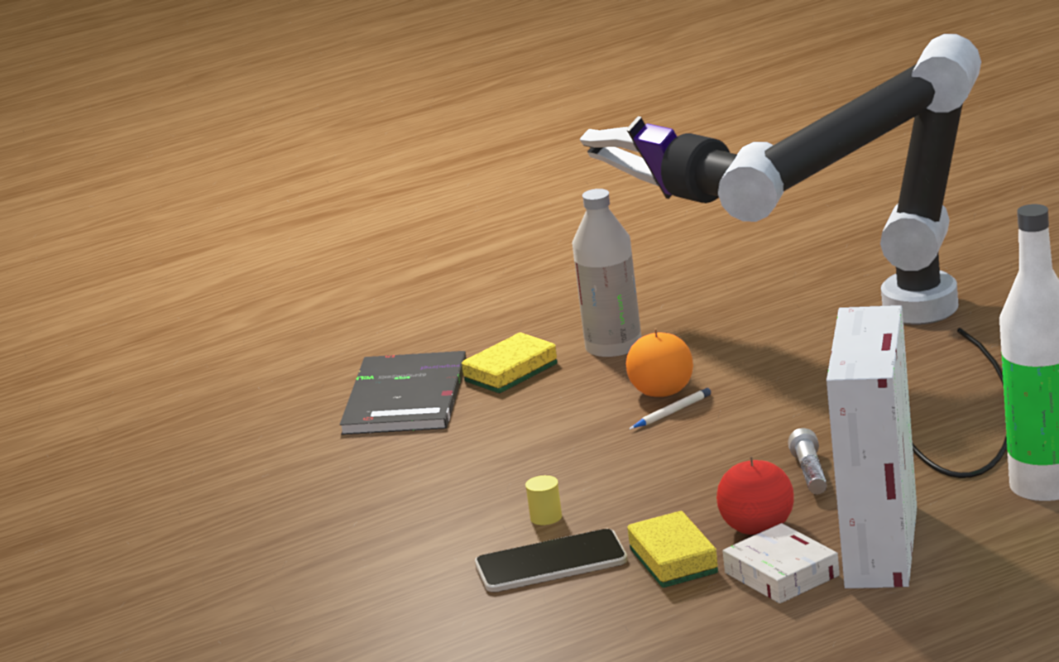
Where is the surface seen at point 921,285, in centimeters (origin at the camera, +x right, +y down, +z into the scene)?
(44.7, -5.2, 342.3)

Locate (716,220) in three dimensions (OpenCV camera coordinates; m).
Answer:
(0.235, -0.139, 3.779)

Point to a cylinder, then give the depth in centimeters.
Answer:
[543, 500], 308.4 centimeters

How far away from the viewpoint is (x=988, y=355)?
3.321 meters

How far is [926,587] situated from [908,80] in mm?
668

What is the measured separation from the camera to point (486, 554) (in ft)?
9.964

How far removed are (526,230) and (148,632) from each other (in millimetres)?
1011

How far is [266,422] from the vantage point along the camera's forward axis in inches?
133.82

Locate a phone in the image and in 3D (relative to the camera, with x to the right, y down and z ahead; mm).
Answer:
(550, 560), at (21, 230, 3008)

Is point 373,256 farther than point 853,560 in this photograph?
Yes

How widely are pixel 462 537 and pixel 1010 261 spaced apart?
84.2 centimetres

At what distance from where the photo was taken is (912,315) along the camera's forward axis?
11.224 ft

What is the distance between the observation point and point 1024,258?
293.6cm

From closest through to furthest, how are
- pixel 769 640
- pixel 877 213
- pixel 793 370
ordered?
pixel 769 640 → pixel 793 370 → pixel 877 213

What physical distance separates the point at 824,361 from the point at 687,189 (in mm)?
249

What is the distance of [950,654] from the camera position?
2772mm

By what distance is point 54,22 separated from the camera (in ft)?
15.956

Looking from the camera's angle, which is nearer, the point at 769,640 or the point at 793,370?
the point at 769,640

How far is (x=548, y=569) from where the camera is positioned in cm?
299.2
